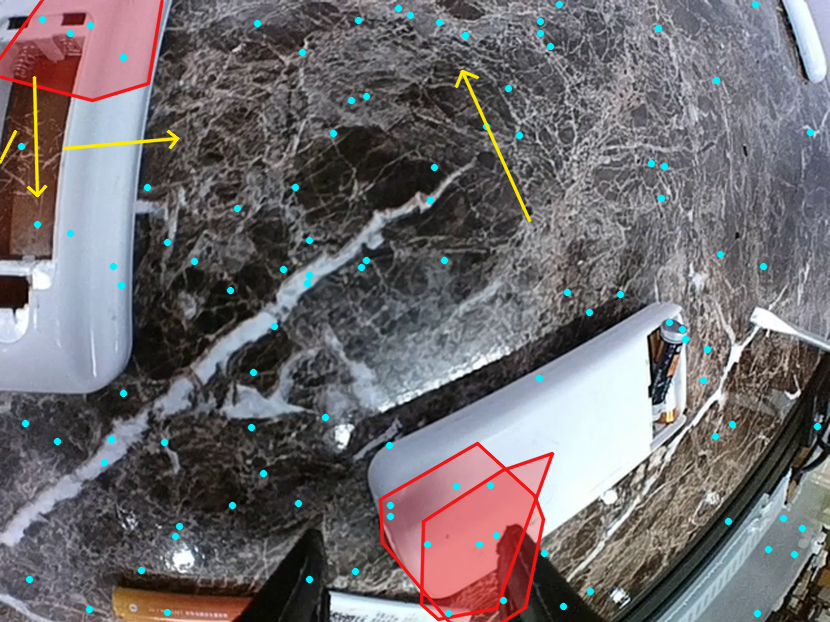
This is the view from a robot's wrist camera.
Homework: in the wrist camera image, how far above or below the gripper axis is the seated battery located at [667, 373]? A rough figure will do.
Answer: up 1 cm
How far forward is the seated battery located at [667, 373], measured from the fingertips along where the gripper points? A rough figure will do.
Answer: 6 cm
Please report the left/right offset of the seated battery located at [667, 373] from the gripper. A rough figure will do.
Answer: right 9 cm
